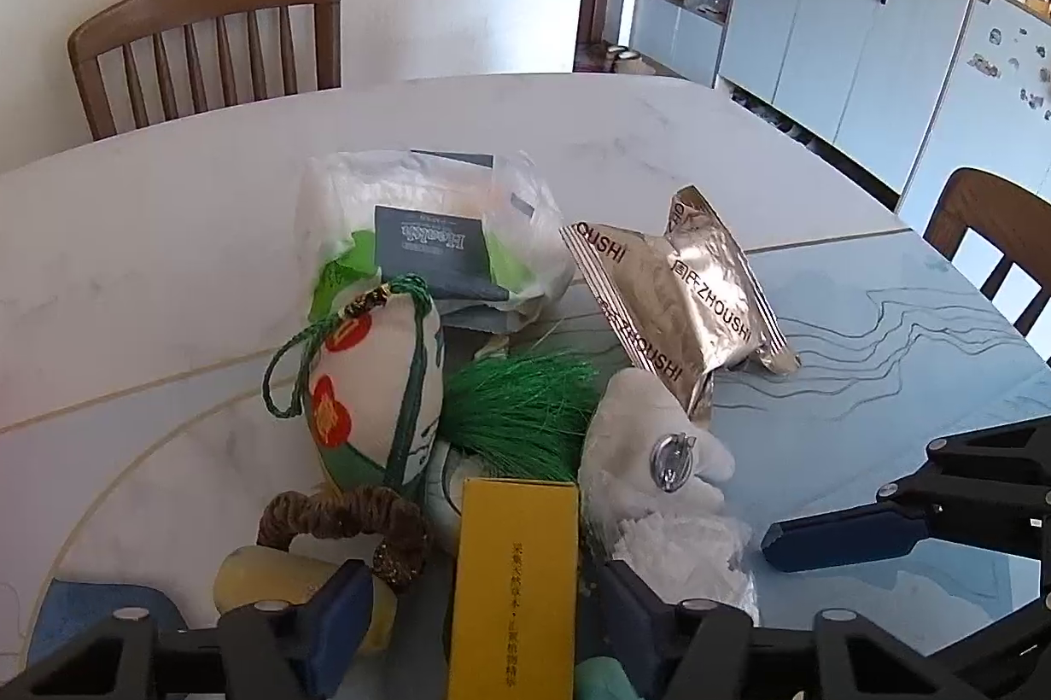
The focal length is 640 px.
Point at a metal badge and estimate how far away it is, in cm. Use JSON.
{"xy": [662, 453], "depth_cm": 20.2}
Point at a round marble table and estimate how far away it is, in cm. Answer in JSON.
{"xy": [151, 263], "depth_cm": 30.4}
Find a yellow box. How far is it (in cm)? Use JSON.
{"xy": [510, 613], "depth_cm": 15.3}
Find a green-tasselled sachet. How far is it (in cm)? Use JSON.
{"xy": [382, 399], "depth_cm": 17.8}
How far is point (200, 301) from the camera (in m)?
0.284
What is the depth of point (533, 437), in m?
0.214
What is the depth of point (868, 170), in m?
1.778
